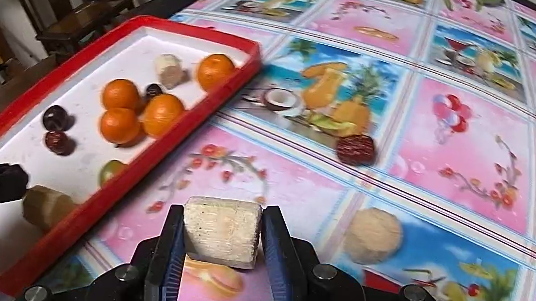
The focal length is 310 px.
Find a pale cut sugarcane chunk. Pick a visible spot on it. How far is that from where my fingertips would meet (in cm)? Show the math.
Where the fingertips would meet: at (225, 220), depth ≈ 12.9 cm
Pale cut sugarcane chunk: at (221, 229), depth ≈ 10.9 cm
Ahead = object depth − fingertip depth = 10.9 − 12.9 = -2.0 cm
Right of the fingertips ≈ -0.2 cm
Down from the fingertips ≈ -0.2 cm
Straight-line distance = √(ahead² + right² + down²) = √((-2.0)² + (-0.2)² + (-0.2)²) = 2.0 cm
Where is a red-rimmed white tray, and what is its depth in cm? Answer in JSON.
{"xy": [13, 250], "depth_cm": 19.1}
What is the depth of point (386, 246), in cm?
13.5
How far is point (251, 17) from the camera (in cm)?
37.4
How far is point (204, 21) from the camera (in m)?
0.392
